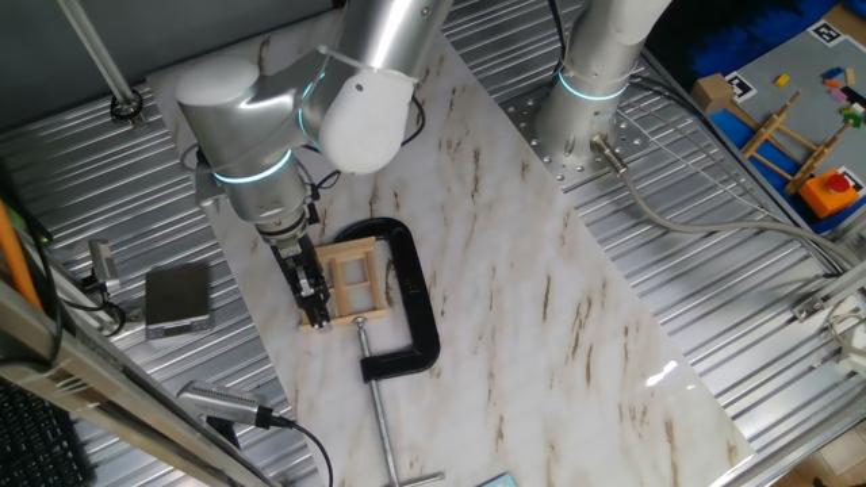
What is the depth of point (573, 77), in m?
1.060
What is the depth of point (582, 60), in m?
1.018
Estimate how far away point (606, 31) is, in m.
0.950
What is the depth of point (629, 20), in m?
0.913
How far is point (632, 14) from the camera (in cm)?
89.9
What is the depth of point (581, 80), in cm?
105.2
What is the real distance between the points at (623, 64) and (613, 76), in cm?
2.7
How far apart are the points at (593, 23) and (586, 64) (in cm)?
7.5
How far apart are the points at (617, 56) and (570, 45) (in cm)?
8.5
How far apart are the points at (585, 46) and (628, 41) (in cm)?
6.8
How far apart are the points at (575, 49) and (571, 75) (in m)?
0.052
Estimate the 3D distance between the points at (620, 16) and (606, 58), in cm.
9.6
